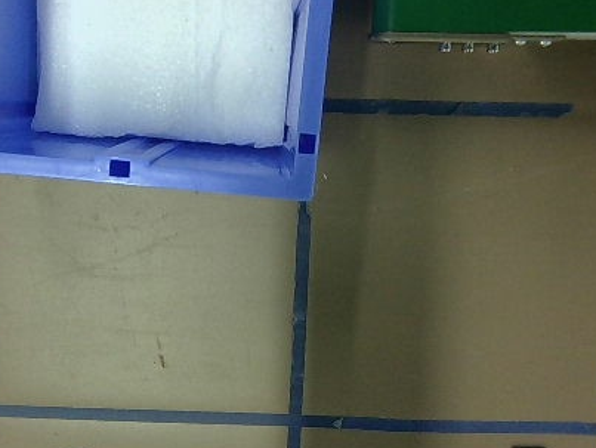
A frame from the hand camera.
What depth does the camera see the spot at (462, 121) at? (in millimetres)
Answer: 494 millimetres
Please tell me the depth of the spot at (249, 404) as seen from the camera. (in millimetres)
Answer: 522 millimetres
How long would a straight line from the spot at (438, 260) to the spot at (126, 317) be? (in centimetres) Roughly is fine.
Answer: 23 centimetres
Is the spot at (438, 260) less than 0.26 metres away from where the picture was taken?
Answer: No
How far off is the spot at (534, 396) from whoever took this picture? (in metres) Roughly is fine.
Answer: 0.53 metres
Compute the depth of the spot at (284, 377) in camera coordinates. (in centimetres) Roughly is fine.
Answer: 52 centimetres
